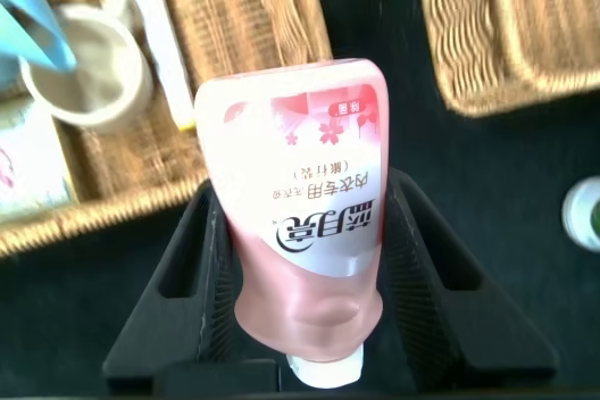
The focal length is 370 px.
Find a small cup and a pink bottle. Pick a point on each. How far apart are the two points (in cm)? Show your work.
Small cup: pixel (96, 97), depth ≈ 20.1 cm
Pink bottle: pixel (293, 121), depth ≈ 8.6 cm
Difference in the image plane ≈ 10.8 cm
Depth difference = 20.1 − 8.6 = 11.5 cm
Total distance = √(difference in the image plane² + depth difference²) = √(10.8² + 11.5²) = 15.8 cm
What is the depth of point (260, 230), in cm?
9.7
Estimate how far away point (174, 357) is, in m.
0.066
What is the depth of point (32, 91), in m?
0.177
